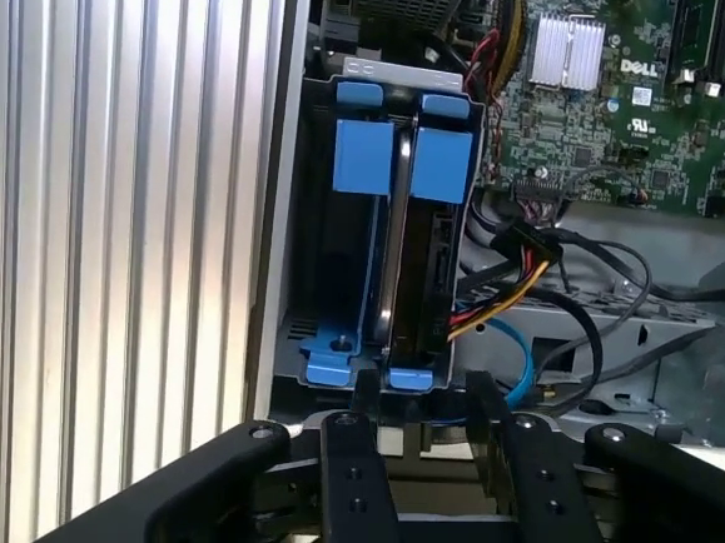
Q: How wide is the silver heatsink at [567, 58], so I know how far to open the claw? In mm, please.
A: I'd estimate 44 mm.
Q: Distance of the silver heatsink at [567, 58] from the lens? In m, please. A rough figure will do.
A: That's 0.32 m.
